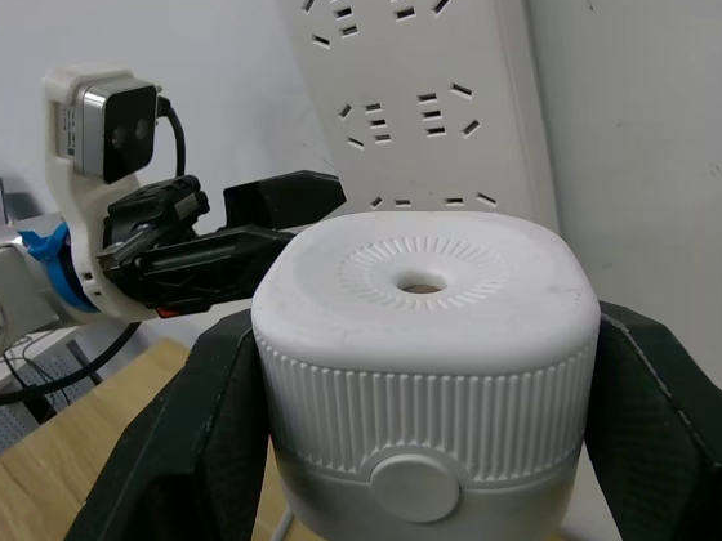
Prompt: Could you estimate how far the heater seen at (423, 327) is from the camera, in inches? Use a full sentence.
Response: Seen from the camera, the heater seen at (423, 327) lies at a depth of 2.7 inches.

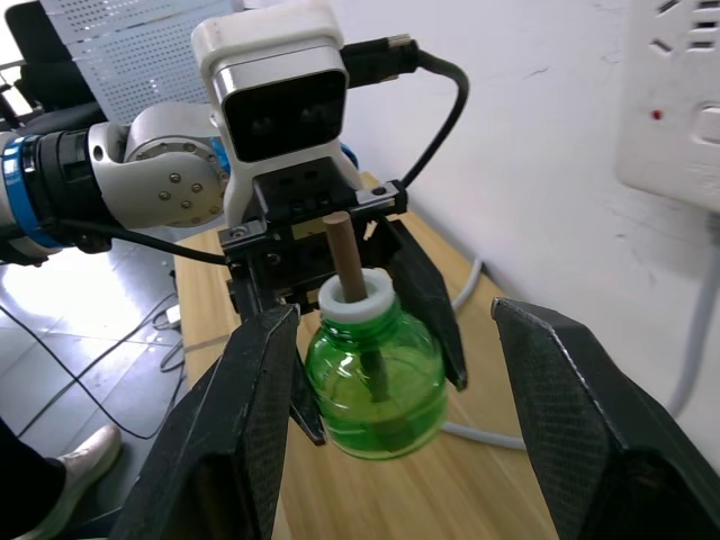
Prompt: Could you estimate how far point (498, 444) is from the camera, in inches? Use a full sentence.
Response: Seen from the camera, point (498, 444) lies at a depth of 10.9 inches.

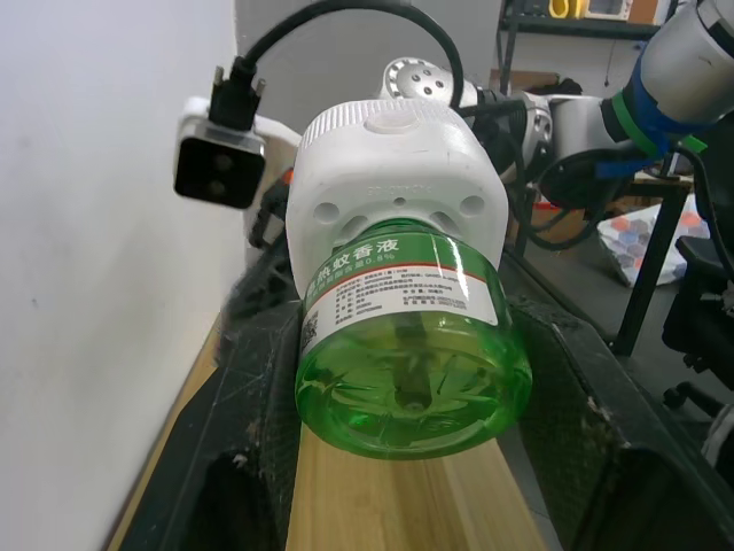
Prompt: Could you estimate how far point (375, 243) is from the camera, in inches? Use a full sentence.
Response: Seen from the camera, point (375, 243) lies at a depth of 3.2 inches.

